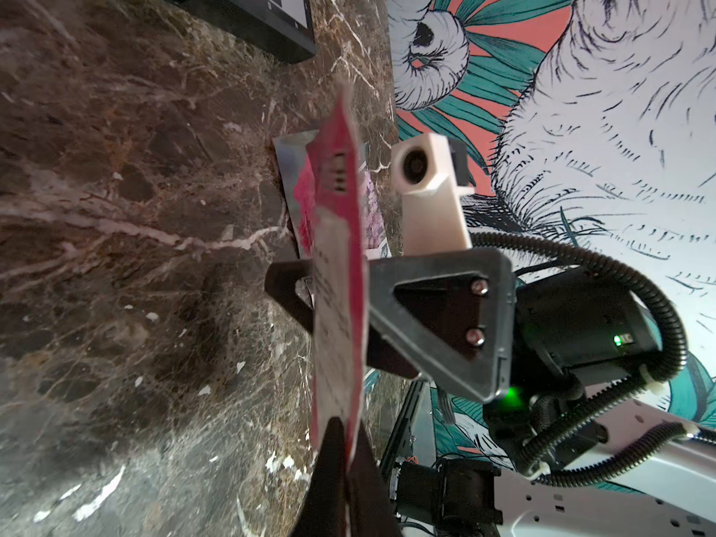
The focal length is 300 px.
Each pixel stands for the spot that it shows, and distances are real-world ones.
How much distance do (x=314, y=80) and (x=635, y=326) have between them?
30.6cm

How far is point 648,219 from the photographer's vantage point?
1.683 feet

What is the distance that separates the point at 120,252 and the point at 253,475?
16.2cm

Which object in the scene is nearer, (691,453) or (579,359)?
(579,359)

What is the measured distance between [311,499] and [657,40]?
70.2cm

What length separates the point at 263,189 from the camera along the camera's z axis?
8.78 inches

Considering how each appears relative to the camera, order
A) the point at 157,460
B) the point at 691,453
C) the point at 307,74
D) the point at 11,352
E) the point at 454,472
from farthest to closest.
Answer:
the point at 454,472, the point at 307,74, the point at 691,453, the point at 157,460, the point at 11,352

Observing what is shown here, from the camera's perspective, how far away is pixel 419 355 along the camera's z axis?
0.356ft

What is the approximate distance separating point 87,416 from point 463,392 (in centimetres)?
15.3

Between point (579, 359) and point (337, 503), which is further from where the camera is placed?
point (579, 359)

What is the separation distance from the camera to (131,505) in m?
0.133

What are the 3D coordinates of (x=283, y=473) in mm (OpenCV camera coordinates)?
(-59, 149, 235)

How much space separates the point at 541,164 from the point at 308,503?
24.86 inches

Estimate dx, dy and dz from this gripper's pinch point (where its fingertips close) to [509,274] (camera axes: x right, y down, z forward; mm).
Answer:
(67, -46, 31)

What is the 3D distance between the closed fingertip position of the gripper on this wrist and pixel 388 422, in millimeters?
409

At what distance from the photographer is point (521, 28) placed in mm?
517

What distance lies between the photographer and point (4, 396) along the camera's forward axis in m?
0.098

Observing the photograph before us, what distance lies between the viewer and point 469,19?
0.540 metres

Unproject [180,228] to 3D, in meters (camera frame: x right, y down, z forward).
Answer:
(-0.098, -0.021, 0.160)

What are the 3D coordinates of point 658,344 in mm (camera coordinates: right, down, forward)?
(148, 35, 158)

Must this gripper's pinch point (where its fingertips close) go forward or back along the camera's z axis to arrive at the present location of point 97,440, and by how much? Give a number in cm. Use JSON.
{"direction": "forward", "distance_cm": 2.7}

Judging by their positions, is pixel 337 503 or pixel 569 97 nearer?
pixel 337 503

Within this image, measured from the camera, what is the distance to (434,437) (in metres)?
0.771

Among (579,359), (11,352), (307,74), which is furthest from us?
(307,74)

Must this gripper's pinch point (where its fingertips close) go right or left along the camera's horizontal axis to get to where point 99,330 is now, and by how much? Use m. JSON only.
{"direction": "left", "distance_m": 0.107}

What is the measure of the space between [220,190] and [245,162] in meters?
0.032

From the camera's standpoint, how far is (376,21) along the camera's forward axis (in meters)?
0.470
